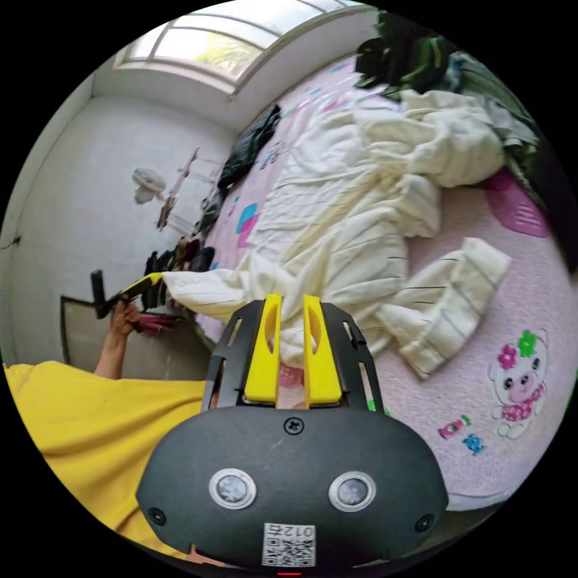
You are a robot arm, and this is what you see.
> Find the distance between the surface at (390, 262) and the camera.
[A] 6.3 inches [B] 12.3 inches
[A]
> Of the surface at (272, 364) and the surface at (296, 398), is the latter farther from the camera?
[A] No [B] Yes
[B]
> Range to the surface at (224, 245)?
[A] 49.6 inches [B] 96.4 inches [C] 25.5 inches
[C]
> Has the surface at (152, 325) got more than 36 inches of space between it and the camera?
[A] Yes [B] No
[A]
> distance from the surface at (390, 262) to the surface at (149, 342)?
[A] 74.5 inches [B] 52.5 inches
[A]
